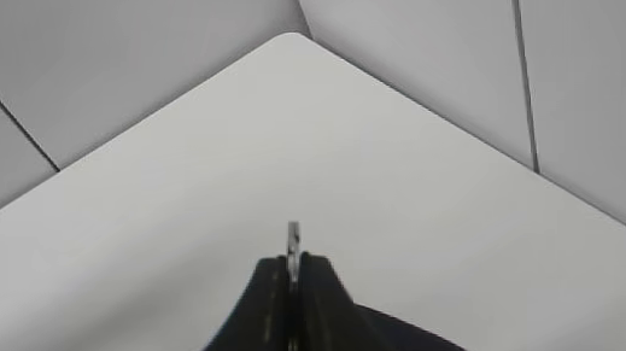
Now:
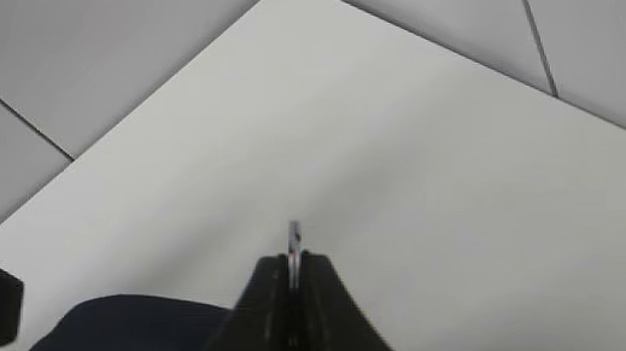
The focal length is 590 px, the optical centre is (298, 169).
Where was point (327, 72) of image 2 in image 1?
[327, 122]
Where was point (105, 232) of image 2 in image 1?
[95, 245]
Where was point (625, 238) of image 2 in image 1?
[596, 299]
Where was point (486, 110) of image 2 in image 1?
[477, 176]
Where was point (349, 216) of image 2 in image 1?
[349, 255]
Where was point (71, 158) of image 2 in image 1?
[57, 169]
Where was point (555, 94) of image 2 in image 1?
[537, 170]
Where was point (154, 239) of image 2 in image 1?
[149, 257]
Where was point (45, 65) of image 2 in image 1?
[50, 76]
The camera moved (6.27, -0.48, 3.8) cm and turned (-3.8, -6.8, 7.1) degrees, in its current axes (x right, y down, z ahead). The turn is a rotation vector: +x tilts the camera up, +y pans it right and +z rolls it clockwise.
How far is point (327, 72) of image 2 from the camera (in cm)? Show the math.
In image 1: (327, 122)
Lens distortion: small
Corrected for the turn = (327, 122) rotated by (3.8, 6.8, -7.1) degrees = (390, 74)
Parallax in x = 390 - 327 = 63 px
Pixels from centre = 390 - 298 = 92 px
Depth = (focal length · move right - pixels from centre · move ahead) / parallax = (590 · 6.27 - 92 · 3.8) / 63 = (3699.3 - 349.6) / 63 = 3349.7 / 63 = 53.2 cm
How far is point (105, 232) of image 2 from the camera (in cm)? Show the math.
In image 1: (95, 245)
Lens distortion: small
Corrected for the turn = (95, 245) rotated by (3.8, 6.8, -7.1) degrees = (180, 223)
Parallax in x = 180 - 105 = 75 px
Pixels from centre = 180 - 298 = -118 px
Depth = (focal length · move right - pixels from centre · move ahead) / parallax = (590 · 6.27 - (-118) · 3.8) / 75 = (3699.3 - (-448.4)) / 75 = 4147.7 / 75 = 55.3 cm
